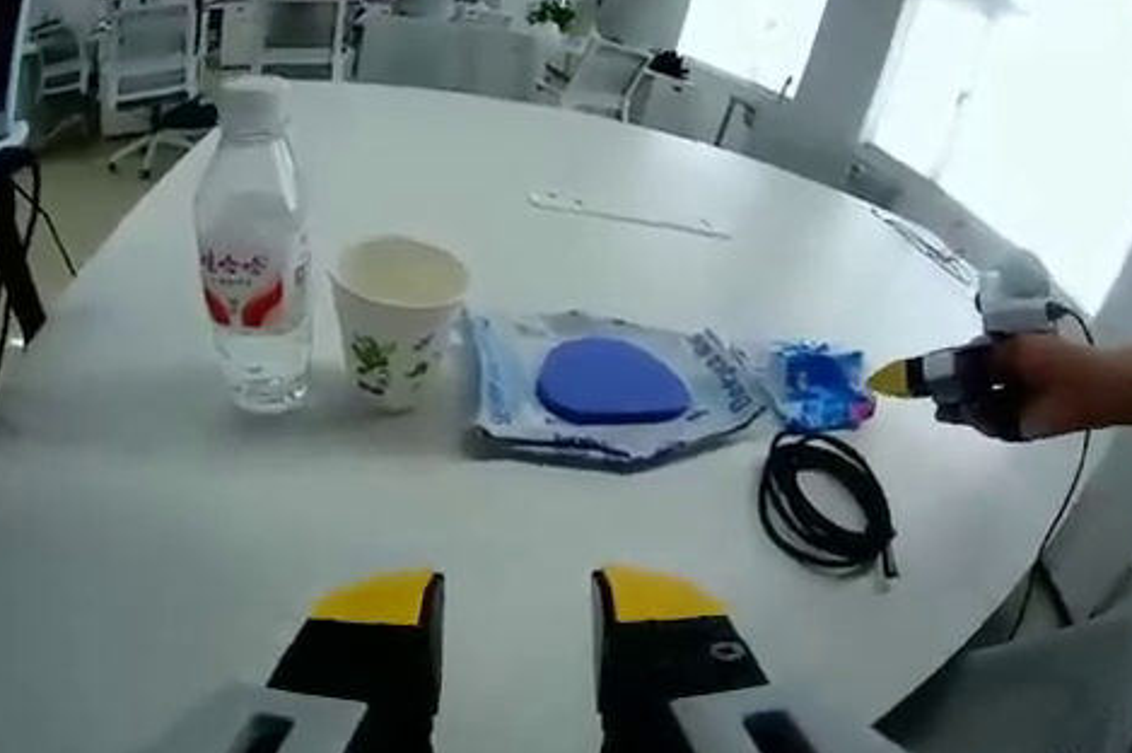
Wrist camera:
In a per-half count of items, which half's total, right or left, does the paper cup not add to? Right
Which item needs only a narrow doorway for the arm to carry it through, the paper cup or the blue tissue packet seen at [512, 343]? The paper cup
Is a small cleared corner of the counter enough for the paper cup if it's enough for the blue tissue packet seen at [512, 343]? Yes
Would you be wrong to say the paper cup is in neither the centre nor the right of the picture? No
